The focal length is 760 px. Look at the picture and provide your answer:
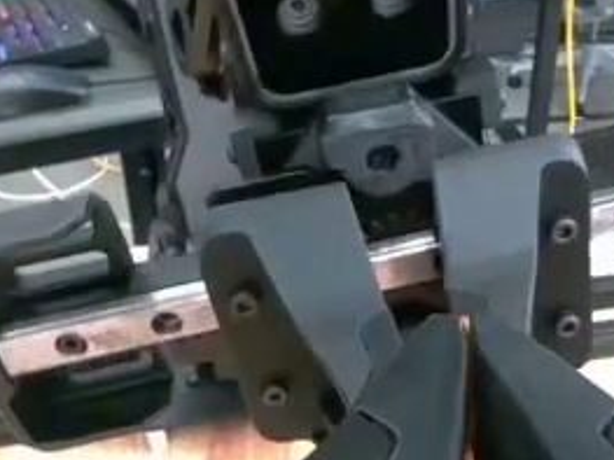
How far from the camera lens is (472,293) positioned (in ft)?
0.430

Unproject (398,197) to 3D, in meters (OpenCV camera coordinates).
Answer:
(0.020, -0.007, 0.158)

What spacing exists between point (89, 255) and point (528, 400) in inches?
4.38

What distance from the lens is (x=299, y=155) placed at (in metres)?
0.164

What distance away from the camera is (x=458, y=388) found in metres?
0.079

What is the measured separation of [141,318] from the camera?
0.164m

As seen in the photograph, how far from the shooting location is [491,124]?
0.163 meters

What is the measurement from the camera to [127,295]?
0.165 m

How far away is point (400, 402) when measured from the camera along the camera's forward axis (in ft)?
0.246

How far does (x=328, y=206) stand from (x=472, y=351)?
0.056 metres

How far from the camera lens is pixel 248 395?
0.513ft

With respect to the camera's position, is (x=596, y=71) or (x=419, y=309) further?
(x=596, y=71)

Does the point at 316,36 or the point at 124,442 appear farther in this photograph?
the point at 124,442

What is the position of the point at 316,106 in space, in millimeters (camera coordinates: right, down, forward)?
(3, -27, 166)

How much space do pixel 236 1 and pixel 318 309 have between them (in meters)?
0.060

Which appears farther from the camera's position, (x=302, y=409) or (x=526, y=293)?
(x=302, y=409)

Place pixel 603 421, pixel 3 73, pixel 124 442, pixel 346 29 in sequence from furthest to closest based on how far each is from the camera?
1. pixel 3 73
2. pixel 124 442
3. pixel 346 29
4. pixel 603 421

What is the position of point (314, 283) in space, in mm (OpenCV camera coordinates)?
(2, 9, 136)

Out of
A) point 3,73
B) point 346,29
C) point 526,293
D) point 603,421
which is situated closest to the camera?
point 603,421

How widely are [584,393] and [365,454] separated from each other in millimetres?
25

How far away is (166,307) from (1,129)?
2.158 feet

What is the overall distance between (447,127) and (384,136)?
0.014m

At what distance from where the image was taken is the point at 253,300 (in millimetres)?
144
